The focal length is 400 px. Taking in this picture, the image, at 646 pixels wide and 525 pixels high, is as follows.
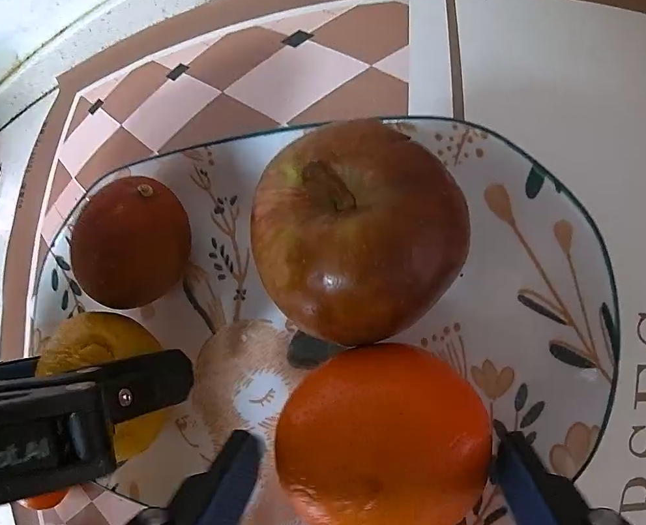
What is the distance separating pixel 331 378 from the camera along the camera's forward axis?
3.94 inches

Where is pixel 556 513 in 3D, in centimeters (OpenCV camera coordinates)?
(4.4, 4.7, 5.7)

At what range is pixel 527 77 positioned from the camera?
15.5 centimetres

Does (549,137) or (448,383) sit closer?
(448,383)

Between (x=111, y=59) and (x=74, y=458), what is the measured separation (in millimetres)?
310

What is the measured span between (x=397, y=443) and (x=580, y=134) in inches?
5.80

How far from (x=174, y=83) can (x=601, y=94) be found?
23.5cm

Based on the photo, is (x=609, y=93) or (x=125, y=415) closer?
(x=125, y=415)

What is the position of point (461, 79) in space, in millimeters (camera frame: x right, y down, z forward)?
(60, -86, 164)

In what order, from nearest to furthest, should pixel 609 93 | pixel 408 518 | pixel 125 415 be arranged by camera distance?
pixel 408 518, pixel 125 415, pixel 609 93

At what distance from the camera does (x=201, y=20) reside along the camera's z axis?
0.234 m

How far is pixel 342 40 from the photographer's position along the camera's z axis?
190 millimetres

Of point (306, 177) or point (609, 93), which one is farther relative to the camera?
point (609, 93)

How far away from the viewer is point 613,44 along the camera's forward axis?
0.473 feet

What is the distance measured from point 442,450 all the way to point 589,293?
7.1cm

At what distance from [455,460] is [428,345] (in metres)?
0.056

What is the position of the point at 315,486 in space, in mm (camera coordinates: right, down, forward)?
(-3, 56, 90)

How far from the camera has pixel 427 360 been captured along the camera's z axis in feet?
0.334

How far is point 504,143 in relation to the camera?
123 mm

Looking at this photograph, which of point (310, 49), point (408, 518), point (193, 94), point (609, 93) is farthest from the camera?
point (193, 94)

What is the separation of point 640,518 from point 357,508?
0.413ft

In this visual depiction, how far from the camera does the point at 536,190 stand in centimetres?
11.9

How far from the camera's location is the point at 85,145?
0.246 meters
